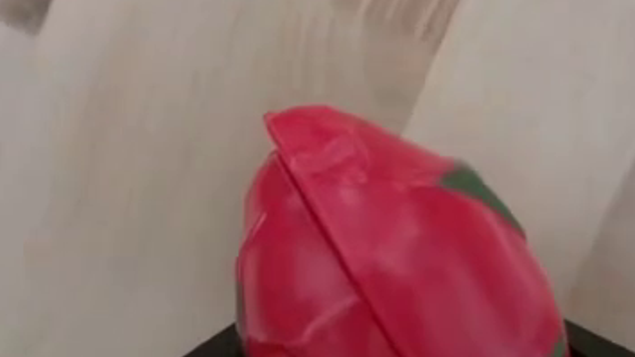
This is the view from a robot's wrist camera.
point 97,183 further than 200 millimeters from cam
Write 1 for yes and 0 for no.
0
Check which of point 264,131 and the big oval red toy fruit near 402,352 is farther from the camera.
Point 264,131.
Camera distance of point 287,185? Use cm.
About 8.1 centimeters from the camera.
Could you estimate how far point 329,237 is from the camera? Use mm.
It's 75 millimeters away.
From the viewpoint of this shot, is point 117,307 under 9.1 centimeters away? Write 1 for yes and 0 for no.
0
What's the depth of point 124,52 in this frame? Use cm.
15.1 centimeters, roughly.
